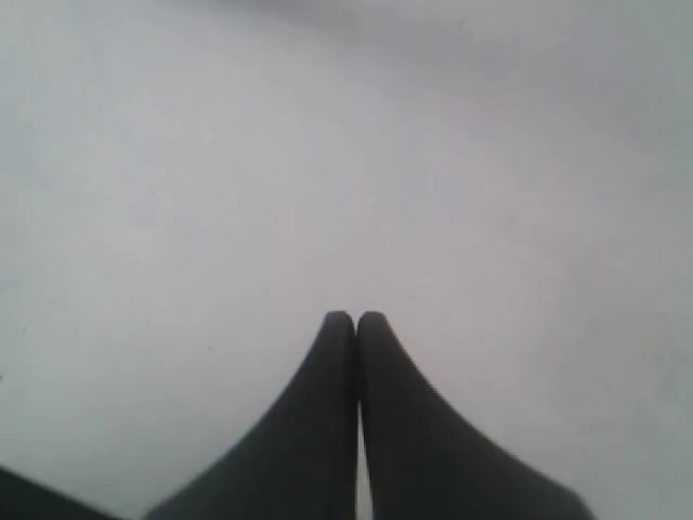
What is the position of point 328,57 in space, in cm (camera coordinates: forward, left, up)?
(26.2, 0.8, 8.9)

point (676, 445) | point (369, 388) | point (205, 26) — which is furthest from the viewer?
point (205, 26)

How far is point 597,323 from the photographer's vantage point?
0.24 m

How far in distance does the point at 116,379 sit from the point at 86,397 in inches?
0.73

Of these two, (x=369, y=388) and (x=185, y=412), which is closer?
(x=369, y=388)

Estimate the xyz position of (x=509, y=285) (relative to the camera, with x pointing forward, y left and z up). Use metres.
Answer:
(0.244, -0.075, -0.021)

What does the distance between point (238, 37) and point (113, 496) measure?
0.24 m

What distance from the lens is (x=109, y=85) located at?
28.0 cm

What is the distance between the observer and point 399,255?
25.0 centimetres

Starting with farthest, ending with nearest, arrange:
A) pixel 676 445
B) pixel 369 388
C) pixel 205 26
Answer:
1. pixel 205 26
2. pixel 676 445
3. pixel 369 388

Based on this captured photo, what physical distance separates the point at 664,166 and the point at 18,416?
1.113ft

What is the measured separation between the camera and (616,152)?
24.5 cm

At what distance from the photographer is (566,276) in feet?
0.79

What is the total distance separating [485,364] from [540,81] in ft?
0.44

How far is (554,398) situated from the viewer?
23.8cm

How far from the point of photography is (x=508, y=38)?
25.5cm

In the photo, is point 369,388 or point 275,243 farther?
point 275,243

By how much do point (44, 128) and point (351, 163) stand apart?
16.2 cm

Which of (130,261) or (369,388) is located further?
(130,261)

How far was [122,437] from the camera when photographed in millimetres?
273

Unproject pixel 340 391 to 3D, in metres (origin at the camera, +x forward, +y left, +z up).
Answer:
(0.090, 0.001, -0.026)

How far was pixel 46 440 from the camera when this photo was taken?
27.8cm

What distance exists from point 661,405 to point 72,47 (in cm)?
33.2
